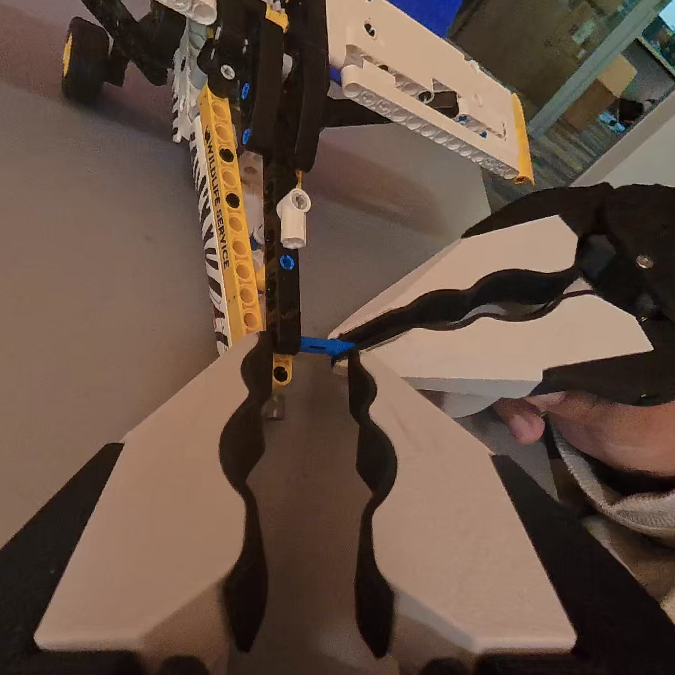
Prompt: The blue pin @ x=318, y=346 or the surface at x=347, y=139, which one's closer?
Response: The blue pin @ x=318, y=346

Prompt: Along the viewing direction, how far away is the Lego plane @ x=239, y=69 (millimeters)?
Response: 180 mm

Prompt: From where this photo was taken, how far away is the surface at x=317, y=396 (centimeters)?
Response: 21.5 cm

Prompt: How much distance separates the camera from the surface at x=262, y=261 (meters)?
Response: 0.181 m

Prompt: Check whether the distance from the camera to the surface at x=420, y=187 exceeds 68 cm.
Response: No

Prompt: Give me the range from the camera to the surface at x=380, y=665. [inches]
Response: 6.2 in

